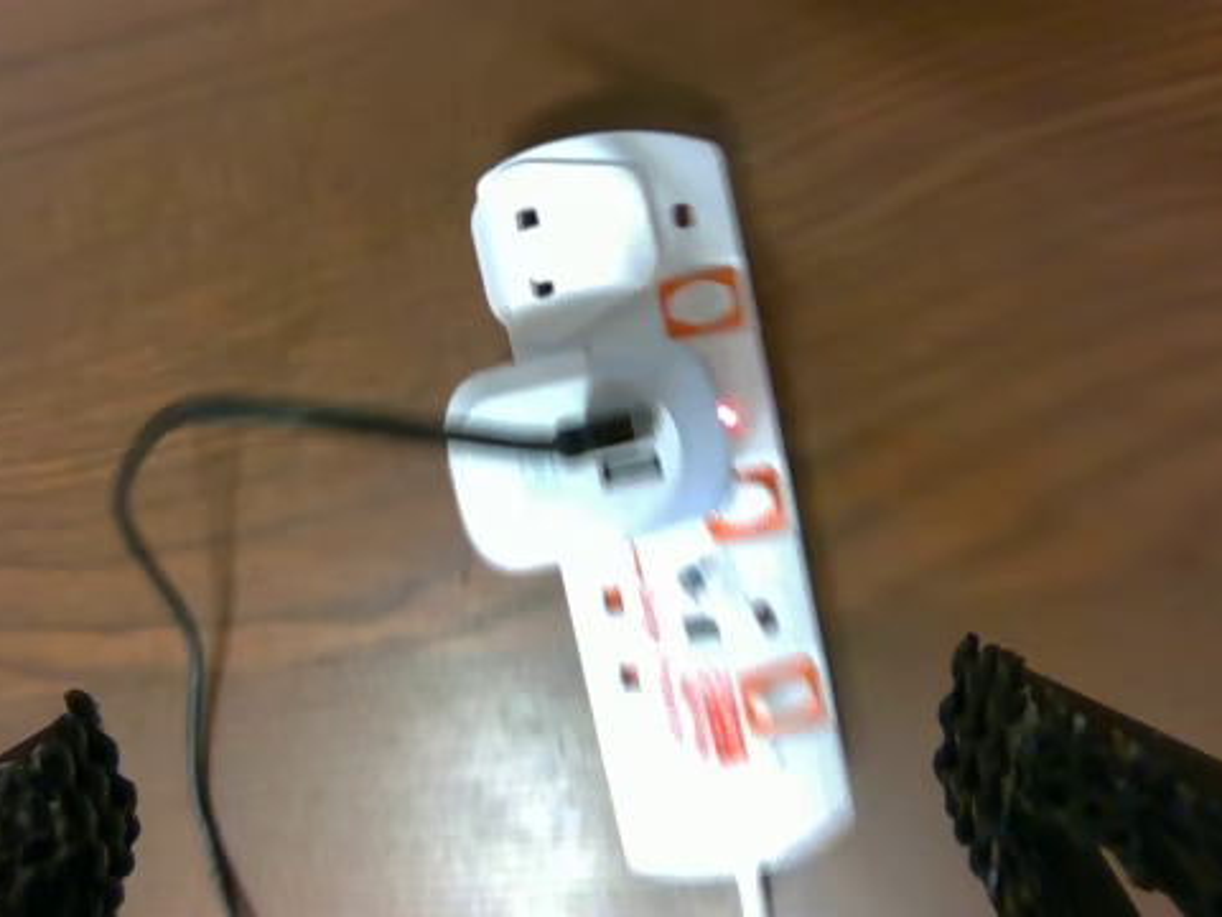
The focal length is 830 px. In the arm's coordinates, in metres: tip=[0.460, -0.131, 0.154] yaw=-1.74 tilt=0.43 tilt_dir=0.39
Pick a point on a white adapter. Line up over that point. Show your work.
White adapter: at (660, 518)
Spot straight below the gripper: (624, 549)
Offset right in the image ≈ 0.011 m
Offset up in the image ≈ 0.014 m
Image right, in the arm's axes = (cos(yaw), sin(yaw)) = (cos(-1.74), sin(-1.74)) = (-0.168, -0.986)
Image up, in the arm's axes = (-sin(yaw), cos(yaw)) = (0.986, -0.168)
Move = offset right · image right + offset up · image up = 0.011 · (-0.168, -0.986) + 0.014 · (0.986, -0.168) = (0.012, -0.013) m
New position = tip + move = (0.460, -0.131) + (0.012, -0.013) = (0.472, -0.144) m
Distance to move = √(0.012² + (-0.013)²) = 0.018 m
Already lined up (within 0.02 m)? 0.018 < 0.02, so yes
